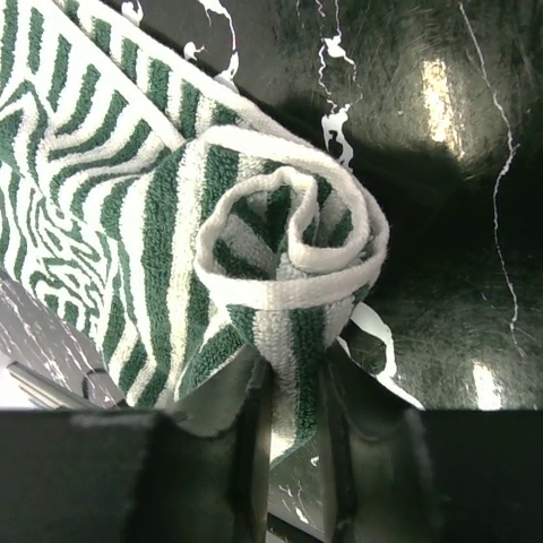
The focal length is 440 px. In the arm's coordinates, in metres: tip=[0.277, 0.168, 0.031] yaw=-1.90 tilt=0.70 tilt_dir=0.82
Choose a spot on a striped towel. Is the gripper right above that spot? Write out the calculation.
Striped towel: pixel (179, 226)
Spot straight below the gripper: (330, 301)
Offset right in the image ≈ -0.034 m
Offset up in the image ≈ 0.035 m
Image right, in the arm's axes = (cos(yaw), sin(yaw)) = (cos(-1.90), sin(-1.90)) = (-0.323, -0.946)
Image up, in the arm's axes = (-sin(yaw), cos(yaw)) = (0.946, -0.323)
Move = offset right · image right + offset up · image up = -0.034 · (-0.323, -0.946) + 0.035 · (0.946, -0.323) = (0.044, 0.021) m
New position = tip + move = (0.277, 0.168) + (0.044, 0.021) = (0.321, 0.189) m
Distance to move = √(0.044² + 0.021²) = 0.049 m
Lined up (within 0.02 m)? 0.049 ≥ 0.02, so no
